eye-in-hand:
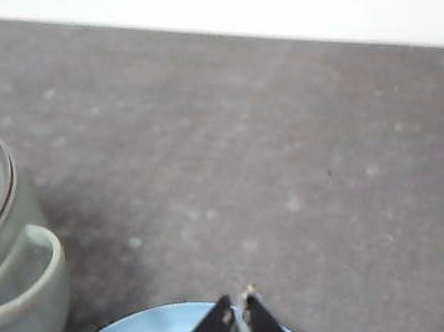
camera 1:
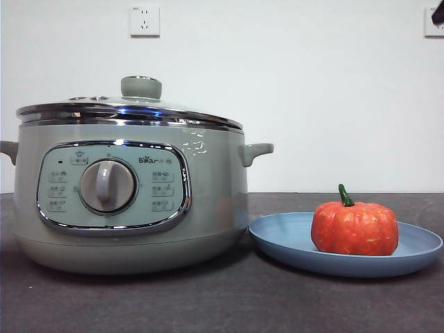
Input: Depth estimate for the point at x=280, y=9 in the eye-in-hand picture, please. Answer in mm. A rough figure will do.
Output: 771
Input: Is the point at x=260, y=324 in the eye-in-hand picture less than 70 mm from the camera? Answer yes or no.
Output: no
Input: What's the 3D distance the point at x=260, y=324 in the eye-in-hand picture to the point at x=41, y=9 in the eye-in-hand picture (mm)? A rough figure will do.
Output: 889
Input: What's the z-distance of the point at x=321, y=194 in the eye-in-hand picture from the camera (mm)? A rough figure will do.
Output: 514
